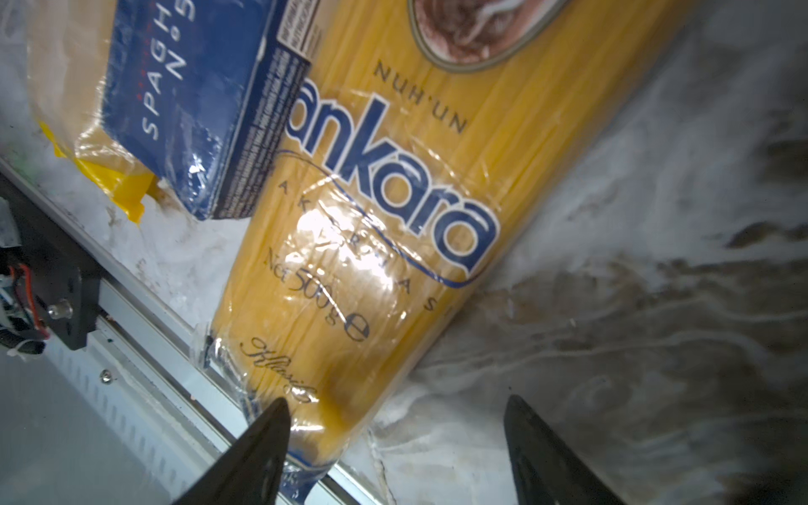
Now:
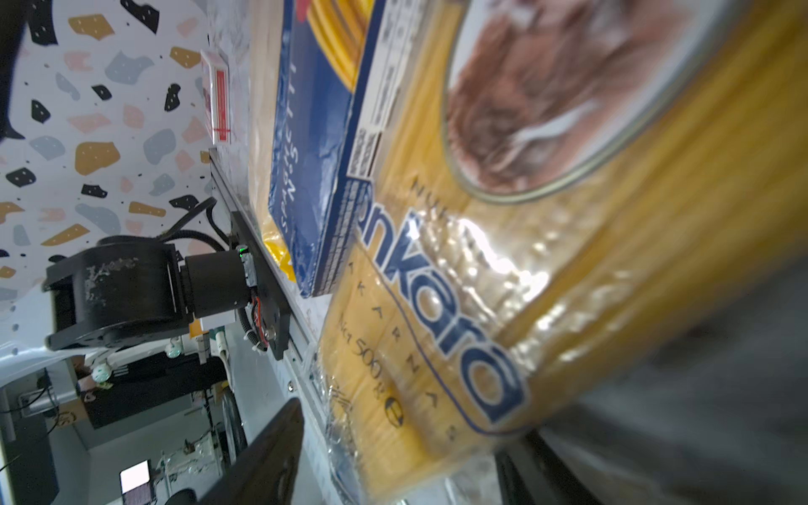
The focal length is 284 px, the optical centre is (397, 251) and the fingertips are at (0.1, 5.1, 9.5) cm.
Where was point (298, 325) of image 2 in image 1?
[119, 289]
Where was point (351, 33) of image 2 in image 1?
out of view
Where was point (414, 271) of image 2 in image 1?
[377, 162]
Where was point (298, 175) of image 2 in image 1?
[193, 39]
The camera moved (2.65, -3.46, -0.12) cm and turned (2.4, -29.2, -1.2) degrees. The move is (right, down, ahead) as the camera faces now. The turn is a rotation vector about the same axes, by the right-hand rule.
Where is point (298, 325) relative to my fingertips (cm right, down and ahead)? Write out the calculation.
Match in image 1: (119, 289)
Lens distortion: small
With the camera's turn undone = (119, 289) rotated by (-2.4, 29.2, 1.2) degrees = (319, 287)
Disparity in y = 287 - 325 = -38 px
Pixels from centre = 287 - 251 = 36 px
Depth = (focal length * move down - pixels from centre * move ahead) / disparity = (284 * (-3.46) - 36 * (-0.12)) / (-38) = (-982.64 - (-4.32)) / (-38) = -978.32 / (-38) = 25.7 cm
Right of the camera: about -9.1 cm
Down from the camera: about 6.3 cm
From the fingertips = (right, down, depth) - fingertips = (-9.1, 6.3, 25.7) - (0.1, 5.1, 9.5) = (-9.2, 1.2, 16.2) cm
Between the fingers? no
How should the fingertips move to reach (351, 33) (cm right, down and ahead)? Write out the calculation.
Match in image 1: out of view, so can't triangulate
Estimated depth: about 7.5 cm
Right of the camera: about -1.2 cm
Down from the camera: about -5.4 cm
From the fingertips = (right, down, depth) - fingertips = (-1.2, -5.4, 7.5) - (0.1, 5.1, 9.5) = (-1.3, -10.5, -2.0) cm
Between the fingers? no
